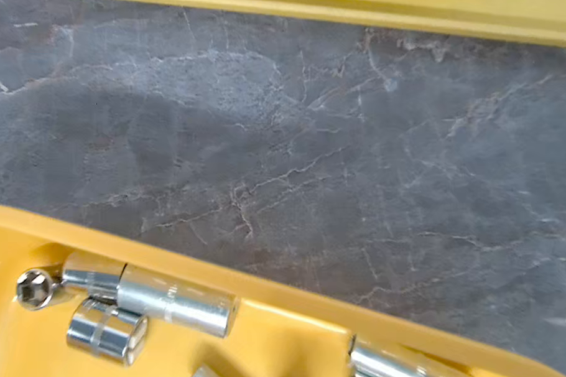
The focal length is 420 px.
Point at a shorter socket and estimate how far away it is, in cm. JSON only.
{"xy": [106, 331], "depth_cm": 16.4}
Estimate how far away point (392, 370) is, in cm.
15.7
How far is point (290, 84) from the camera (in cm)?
19.0
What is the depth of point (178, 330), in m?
0.176
